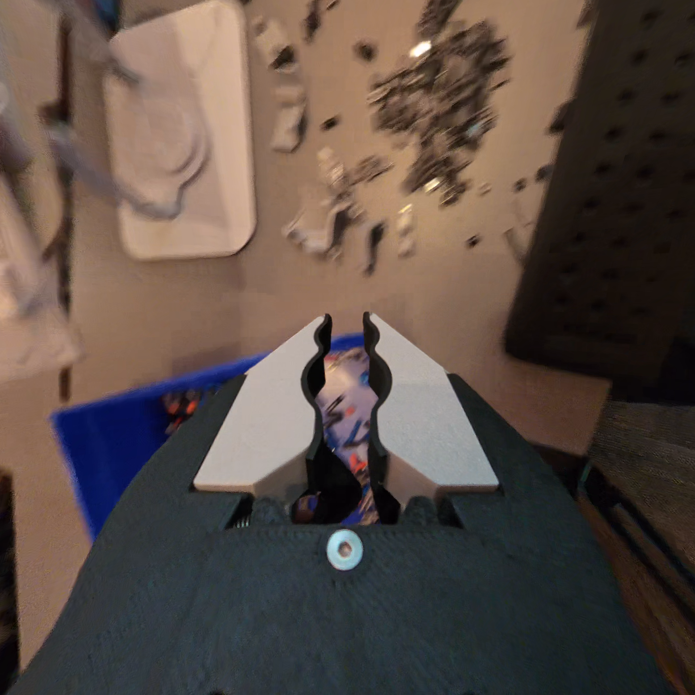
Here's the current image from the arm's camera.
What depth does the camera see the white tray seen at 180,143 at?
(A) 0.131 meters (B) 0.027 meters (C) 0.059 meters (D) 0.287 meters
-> D
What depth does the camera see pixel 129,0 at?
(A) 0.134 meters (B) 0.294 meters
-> B
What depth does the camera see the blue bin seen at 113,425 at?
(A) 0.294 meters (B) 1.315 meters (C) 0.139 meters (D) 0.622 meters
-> A
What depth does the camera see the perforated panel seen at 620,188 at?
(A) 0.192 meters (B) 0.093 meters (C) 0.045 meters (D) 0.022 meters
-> A
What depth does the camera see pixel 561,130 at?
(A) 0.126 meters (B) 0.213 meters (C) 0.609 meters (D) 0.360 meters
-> B
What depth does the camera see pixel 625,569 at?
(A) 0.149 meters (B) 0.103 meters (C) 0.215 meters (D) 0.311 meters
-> D
